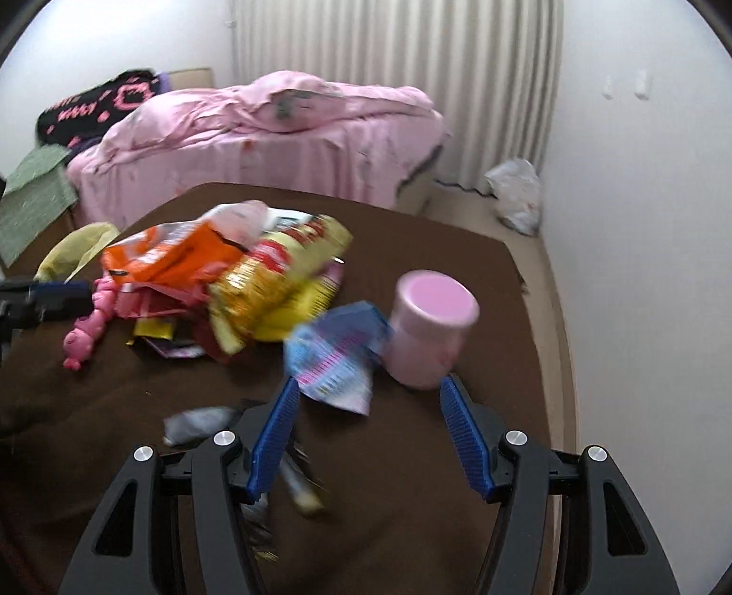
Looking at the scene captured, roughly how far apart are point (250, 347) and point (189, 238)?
0.095 m

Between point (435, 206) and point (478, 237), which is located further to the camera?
point (435, 206)

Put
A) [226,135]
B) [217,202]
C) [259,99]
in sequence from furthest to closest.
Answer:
[226,135] → [259,99] → [217,202]

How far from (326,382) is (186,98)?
0.897 metres

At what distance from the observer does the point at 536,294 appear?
1.089m

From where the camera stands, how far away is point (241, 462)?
0.065 m

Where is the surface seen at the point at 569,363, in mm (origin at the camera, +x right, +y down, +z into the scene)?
(636, 200, 742)

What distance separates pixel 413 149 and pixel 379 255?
79.6cm

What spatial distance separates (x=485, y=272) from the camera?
1.092 ft

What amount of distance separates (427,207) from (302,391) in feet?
5.480

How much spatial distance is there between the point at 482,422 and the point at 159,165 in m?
0.924

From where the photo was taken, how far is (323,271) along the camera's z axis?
0.835ft

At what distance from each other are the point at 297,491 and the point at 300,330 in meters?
0.107

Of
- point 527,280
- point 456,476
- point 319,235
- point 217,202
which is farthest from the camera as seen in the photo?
point 527,280

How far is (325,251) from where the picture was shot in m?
0.248

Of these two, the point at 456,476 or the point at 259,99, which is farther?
the point at 259,99

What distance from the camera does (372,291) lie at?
278 mm

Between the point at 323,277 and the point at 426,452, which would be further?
the point at 323,277

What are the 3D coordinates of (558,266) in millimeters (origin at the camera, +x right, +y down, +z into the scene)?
(846, -143, 1087)

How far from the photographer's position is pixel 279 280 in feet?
0.670

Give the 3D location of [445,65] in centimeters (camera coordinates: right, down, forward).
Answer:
(55.3, -164.8, 154.3)

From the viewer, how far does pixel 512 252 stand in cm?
135.2

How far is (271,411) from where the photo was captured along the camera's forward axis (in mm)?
87
